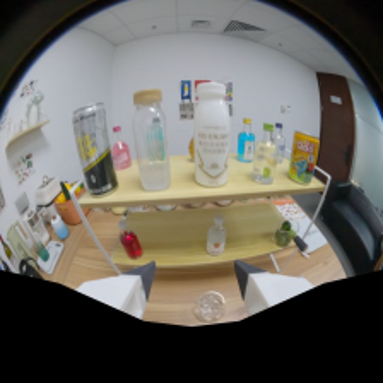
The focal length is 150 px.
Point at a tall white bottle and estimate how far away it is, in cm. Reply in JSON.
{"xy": [210, 135], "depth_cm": 18.1}
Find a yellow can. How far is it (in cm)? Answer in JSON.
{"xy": [303, 156], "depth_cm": 19.7}
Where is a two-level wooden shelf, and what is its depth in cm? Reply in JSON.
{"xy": [183, 192], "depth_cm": 21.2}
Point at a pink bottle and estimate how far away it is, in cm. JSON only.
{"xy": [122, 149], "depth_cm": 28.9}
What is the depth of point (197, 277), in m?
0.410
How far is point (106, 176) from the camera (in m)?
0.200
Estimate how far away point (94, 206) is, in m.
0.199
